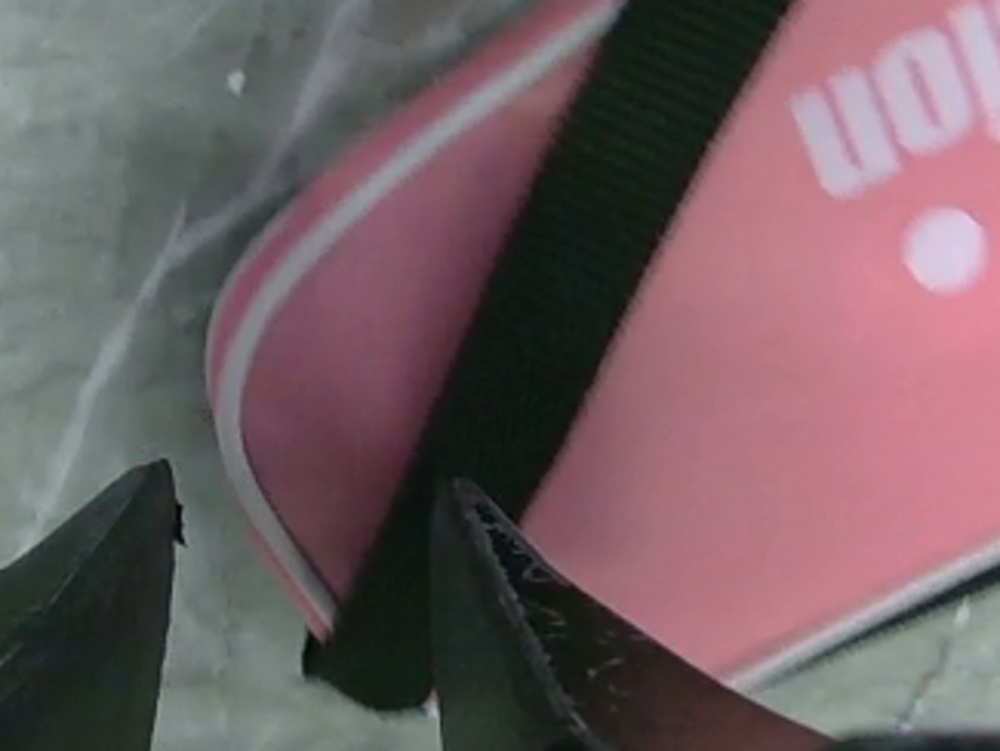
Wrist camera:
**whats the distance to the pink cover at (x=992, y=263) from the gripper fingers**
9.8 centimetres

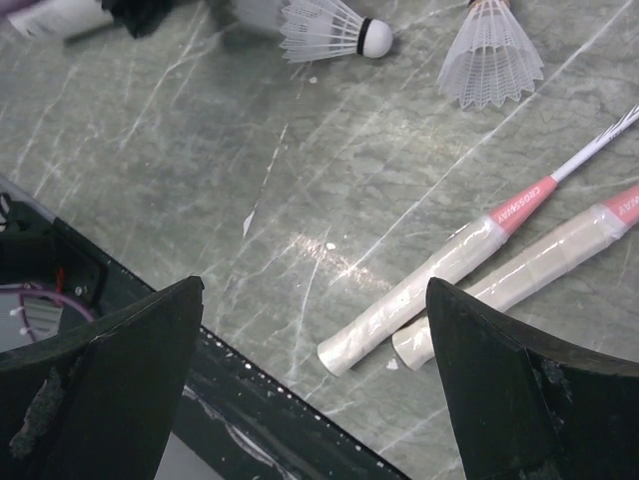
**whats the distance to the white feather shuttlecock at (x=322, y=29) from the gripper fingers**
22.9 centimetres

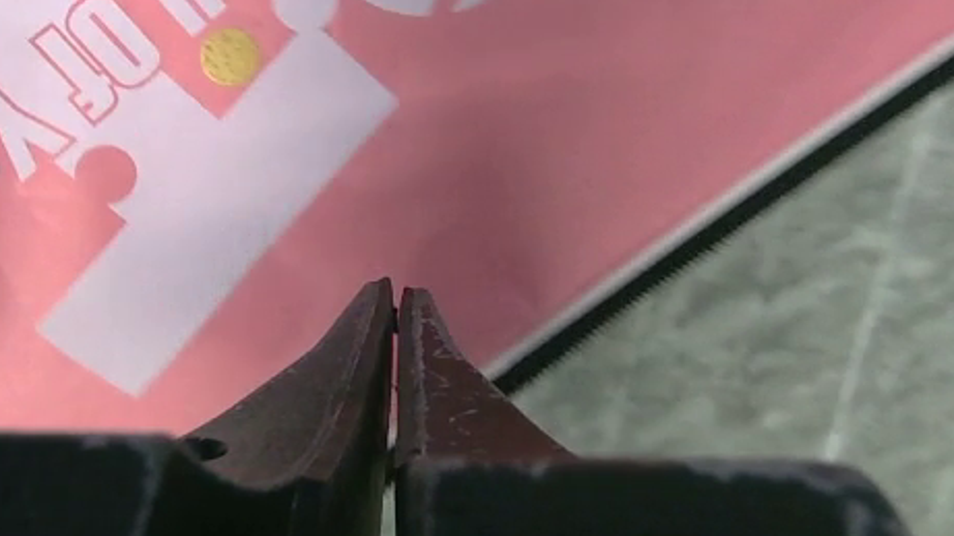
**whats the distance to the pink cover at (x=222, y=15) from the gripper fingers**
7.2 centimetres

